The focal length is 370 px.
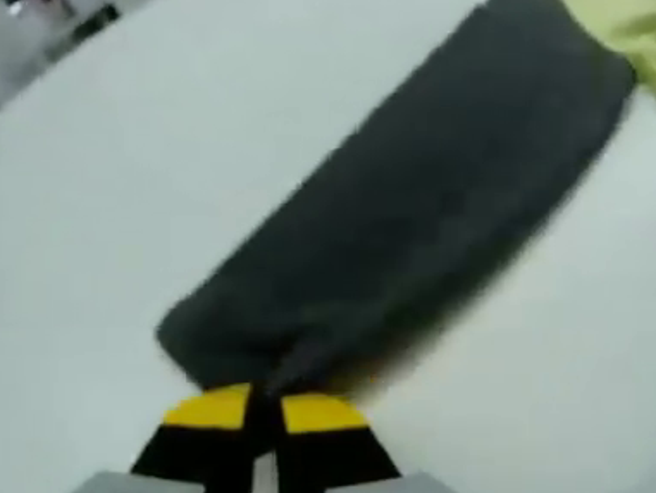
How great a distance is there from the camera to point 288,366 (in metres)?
0.126

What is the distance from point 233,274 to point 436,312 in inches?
3.37

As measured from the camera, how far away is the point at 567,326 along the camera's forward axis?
11.4cm

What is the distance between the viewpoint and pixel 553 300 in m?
0.121

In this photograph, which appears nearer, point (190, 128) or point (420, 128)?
point (420, 128)

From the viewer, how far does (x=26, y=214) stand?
25.5 cm

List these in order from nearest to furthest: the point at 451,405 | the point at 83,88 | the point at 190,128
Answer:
the point at 451,405
the point at 190,128
the point at 83,88

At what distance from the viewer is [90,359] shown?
0.152 metres

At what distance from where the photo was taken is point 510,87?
0.592ft

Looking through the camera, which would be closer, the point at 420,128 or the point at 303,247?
the point at 303,247

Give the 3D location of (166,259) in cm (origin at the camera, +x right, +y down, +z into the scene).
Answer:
(-8.4, 0.7, 17.8)

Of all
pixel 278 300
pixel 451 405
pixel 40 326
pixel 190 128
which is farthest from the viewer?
pixel 190 128

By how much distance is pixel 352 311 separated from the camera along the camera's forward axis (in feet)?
0.438

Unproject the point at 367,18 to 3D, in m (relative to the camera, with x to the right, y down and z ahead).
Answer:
(0.044, -0.200, 0.280)

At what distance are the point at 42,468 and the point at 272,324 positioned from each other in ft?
0.485

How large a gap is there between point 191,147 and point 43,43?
2.276 meters

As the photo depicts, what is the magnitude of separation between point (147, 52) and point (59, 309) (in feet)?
1.266

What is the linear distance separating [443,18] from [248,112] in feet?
0.605

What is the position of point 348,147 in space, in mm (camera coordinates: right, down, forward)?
(11, -50, 182)

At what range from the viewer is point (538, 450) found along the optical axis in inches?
3.70

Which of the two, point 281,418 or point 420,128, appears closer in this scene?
point 281,418

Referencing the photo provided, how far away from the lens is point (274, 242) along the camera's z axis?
0.159 meters

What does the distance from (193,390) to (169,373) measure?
15 millimetres
